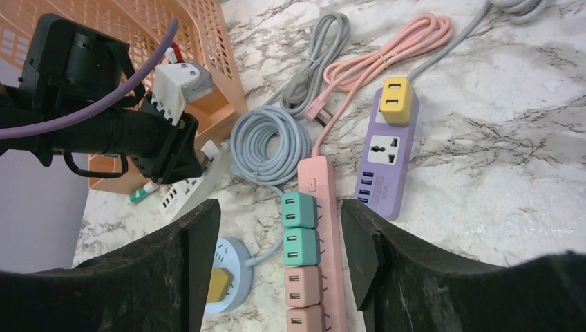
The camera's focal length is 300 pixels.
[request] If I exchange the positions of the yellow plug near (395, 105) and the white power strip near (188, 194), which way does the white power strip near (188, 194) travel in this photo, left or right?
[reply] Right
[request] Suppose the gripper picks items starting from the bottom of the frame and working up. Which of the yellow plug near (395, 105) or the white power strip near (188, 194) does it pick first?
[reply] The white power strip
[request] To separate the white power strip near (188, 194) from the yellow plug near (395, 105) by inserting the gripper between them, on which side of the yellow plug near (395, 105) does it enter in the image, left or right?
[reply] Left
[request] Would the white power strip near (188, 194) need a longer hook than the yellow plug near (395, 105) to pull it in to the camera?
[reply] Yes
